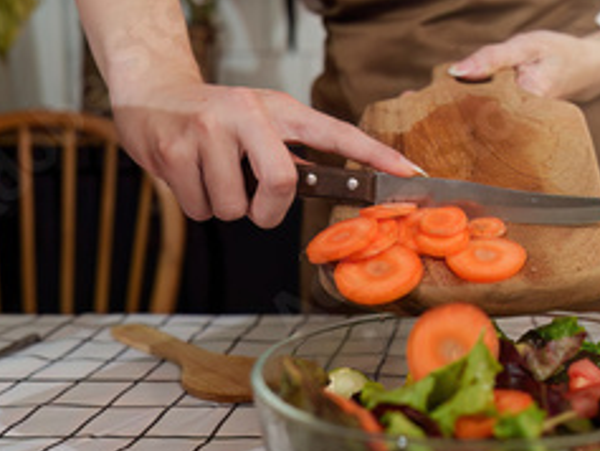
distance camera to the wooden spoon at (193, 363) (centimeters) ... 76
